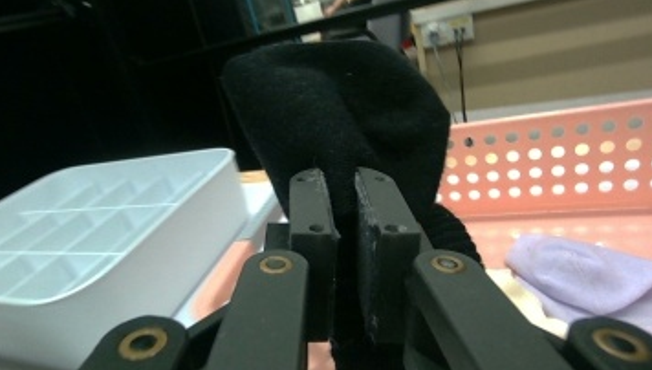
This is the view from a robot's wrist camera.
Tell me the distance from the camera to the spot at pixel (x=129, y=30). Give it in meters. Answer in JSON. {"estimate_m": 1.42}
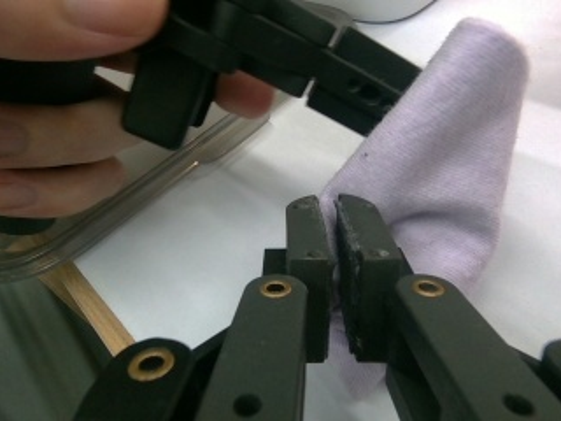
Tell me the distance from the camera to the spot at pixel (x=440, y=220). Give it in meters. Answer in JSON. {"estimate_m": 0.09}
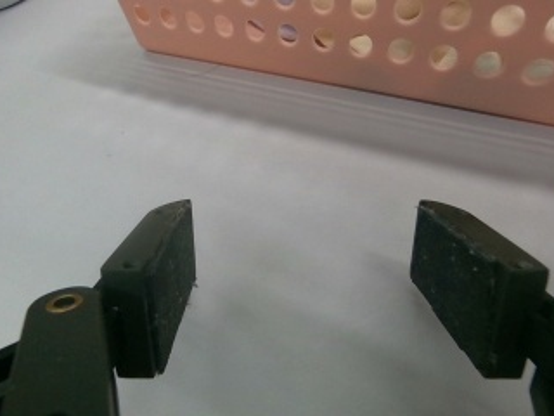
Tell me the distance from the camera to the spot at pixel (x=444, y=276). Give it in meters. Answer in JSON. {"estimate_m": 0.08}
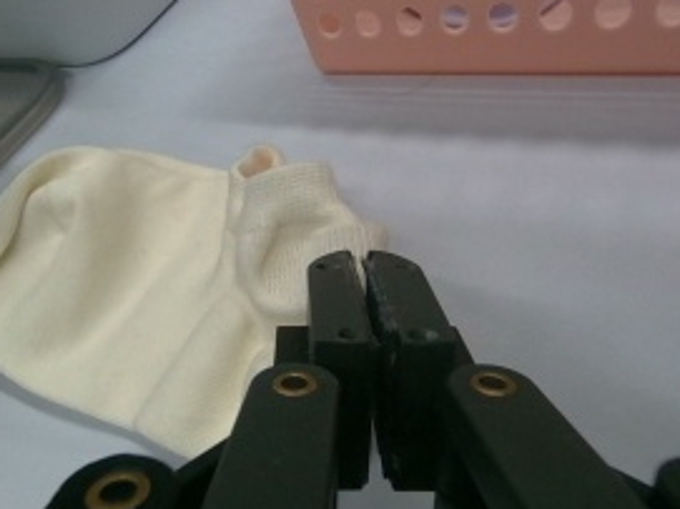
Tell me the distance from the camera to the spot at pixel (x=174, y=399). Give it in meters. Answer in JSON. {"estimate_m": 0.11}
